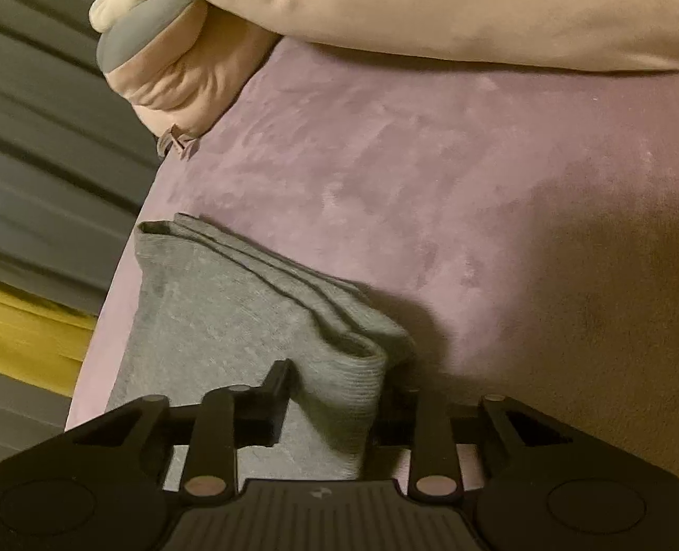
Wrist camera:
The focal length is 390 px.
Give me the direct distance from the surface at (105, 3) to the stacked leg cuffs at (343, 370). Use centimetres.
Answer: Somewhere around 45.5 cm.
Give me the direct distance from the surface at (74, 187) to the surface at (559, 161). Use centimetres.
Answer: Somewhere around 125.8 cm.
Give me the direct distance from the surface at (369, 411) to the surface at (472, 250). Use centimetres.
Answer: Somewhere around 8.4 cm.
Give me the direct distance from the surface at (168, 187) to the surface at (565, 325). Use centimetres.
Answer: Somewhere around 45.0 cm.
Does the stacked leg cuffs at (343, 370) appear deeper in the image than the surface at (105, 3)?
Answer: no
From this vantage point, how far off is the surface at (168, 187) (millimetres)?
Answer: Somewhere near 444 mm.
